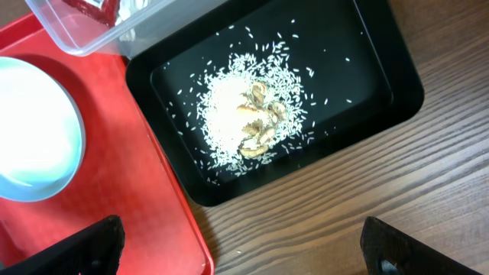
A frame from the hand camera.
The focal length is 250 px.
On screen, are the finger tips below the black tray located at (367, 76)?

Yes.

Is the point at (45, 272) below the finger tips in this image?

Yes.

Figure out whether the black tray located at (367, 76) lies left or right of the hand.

Right.

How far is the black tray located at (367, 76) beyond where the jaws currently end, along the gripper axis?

Around 8.2 inches.

